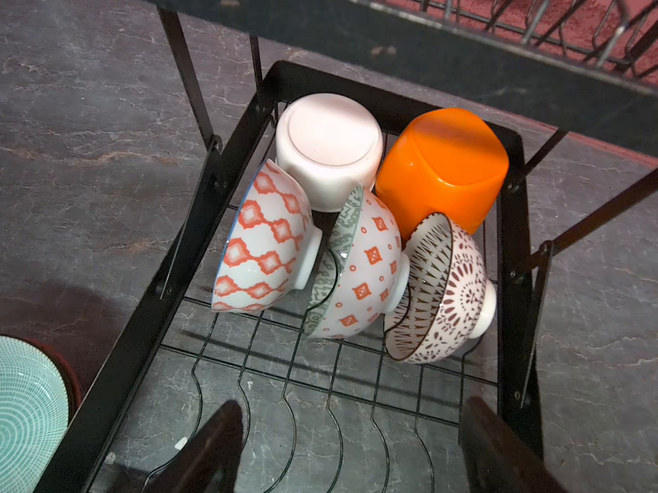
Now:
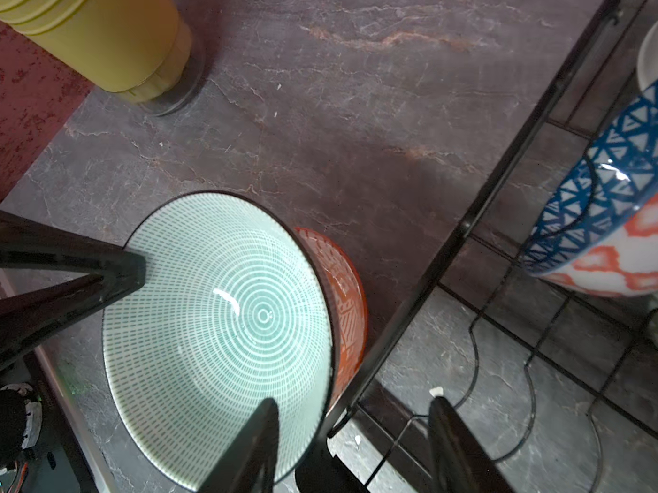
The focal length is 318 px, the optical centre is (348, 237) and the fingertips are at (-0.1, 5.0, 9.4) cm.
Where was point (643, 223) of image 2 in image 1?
[233, 258]
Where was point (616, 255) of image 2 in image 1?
[232, 280]
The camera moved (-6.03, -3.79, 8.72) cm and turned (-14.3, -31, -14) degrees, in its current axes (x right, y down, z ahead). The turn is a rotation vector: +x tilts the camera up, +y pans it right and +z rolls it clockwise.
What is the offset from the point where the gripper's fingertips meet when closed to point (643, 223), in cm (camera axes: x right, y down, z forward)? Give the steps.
Match in image 1: (233, 258)
Lens distortion: small
Corrected for the turn = (233, 258) rotated by (14.3, 31, 14) degrees = (418, 171)
Disparity in x = 418 - 643 = -225 px
Pixels from centre = 418 - 348 = 70 px
Depth = (focal length * move right - pixels from centre * move ahead) / disparity = (318 * (-6.03) - 70 * 8.72) / (-225) = (-1917.54 - 610.4) / (-225) = -2527.94 / (-225) = 11.2 cm
Right of the camera = (x - centre x) * depth / focal length = (643 - 348) * 11.2 / 318 = 10.4 cm
Down from the camera = (y - centre y) * depth / focal length = (223 - 237) * 11.2 / 318 = -0.5 cm
Offset = (right, down, depth) - fingertips = (10.4, -0.5, 11.2) - (-0.1, 5.0, 9.4) = (10.5, -5.5, 1.8) cm
Between the fingers? no
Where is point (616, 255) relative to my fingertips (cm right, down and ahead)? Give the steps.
Match in image 1: (232, 280)
Lens distortion: small
Corrected for the turn = (232, 280) rotated by (14.3, 31, 14) degrees = (412, 192)
Disparity in x = 412 - 616 = -204 px
Pixels from centre = 412 - 348 = 64 px
Depth = (focal length * move right - pixels from centre * move ahead) / disparity = (318 * (-6.03) - 64 * 8.72) / (-204) = (-1917.54 - 558.08) / (-204) = -2475.62 / (-204) = 12.1 cm
Right of the camera = (x - centre x) * depth / focal length = (616 - 348) * 12.1 / 318 = 10.2 cm
Down from the camera = (y - centre y) * depth / focal length = (255 - 237) * 12.1 / 318 = 0.7 cm
Offset = (right, down, depth) - fingertips = (10.2, 0.7, 12.1) - (-0.1, 5.0, 9.4) = (10.3, -4.3, 2.7) cm
Between the fingers? no
